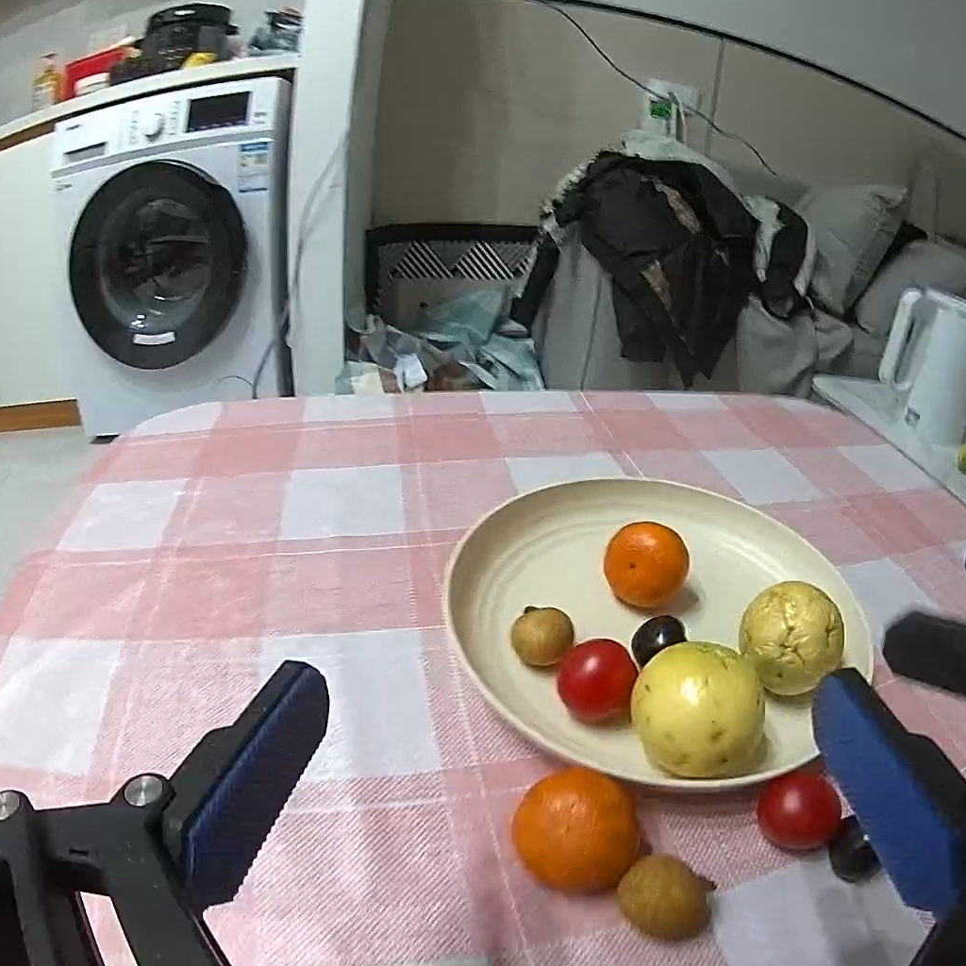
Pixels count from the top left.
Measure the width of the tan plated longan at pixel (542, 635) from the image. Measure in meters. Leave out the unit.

0.027

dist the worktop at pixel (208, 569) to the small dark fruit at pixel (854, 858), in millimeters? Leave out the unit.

327

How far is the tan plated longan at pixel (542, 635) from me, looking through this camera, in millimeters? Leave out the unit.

232

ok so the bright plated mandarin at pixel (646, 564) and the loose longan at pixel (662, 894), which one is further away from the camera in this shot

bright plated mandarin

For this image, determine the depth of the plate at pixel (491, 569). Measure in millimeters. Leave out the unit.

284

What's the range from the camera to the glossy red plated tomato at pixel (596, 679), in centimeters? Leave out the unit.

20.9

